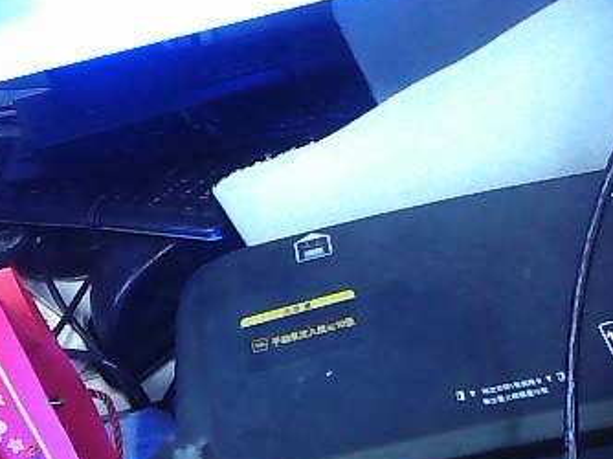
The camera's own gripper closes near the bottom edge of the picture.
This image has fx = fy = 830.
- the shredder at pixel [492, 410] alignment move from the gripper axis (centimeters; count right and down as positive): (11.4, 23.9)
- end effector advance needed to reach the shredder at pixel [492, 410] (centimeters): 21.0
